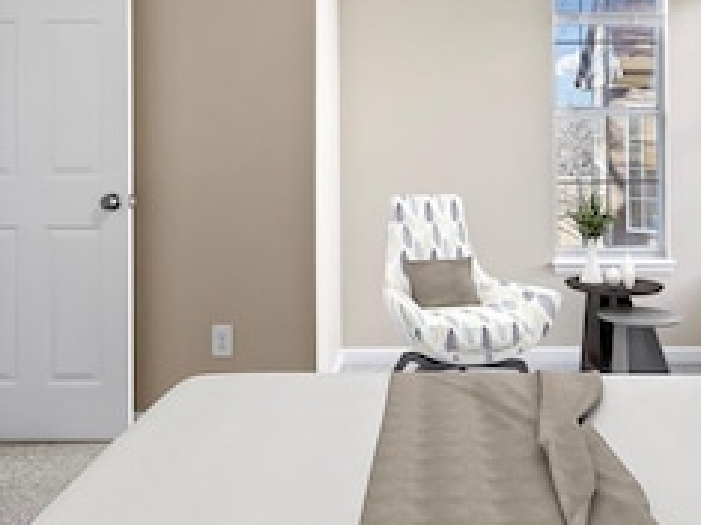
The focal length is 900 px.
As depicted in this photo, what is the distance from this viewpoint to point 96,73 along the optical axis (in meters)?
3.85

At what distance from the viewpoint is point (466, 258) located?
15.1 ft

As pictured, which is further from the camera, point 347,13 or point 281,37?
point 347,13

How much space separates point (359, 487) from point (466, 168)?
3480mm

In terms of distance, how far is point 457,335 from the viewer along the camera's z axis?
4071 mm

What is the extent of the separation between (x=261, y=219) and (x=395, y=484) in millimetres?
2304

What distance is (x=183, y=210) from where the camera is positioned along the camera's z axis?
4069 millimetres

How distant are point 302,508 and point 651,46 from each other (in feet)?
13.6

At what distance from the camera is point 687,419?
229cm

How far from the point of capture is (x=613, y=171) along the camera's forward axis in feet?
17.1

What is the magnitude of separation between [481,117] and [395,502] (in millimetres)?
3658

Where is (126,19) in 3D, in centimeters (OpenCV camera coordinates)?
(-95, -105, 380)

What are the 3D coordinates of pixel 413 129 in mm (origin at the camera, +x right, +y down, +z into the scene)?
(373, -788, 5178)

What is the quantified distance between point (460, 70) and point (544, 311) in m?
1.64

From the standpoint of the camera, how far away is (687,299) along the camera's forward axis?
5191mm

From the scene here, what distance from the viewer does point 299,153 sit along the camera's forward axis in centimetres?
399

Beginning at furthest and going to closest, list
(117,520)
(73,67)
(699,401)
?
(73,67) > (699,401) > (117,520)

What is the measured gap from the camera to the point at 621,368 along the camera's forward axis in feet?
13.7

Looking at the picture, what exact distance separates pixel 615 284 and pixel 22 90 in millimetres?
2801

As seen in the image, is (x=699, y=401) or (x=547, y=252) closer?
(x=699, y=401)

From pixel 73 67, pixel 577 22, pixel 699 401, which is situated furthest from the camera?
pixel 577 22

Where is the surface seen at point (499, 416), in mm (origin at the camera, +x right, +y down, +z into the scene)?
(384, 379, 2330)

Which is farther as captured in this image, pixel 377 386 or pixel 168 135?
pixel 168 135
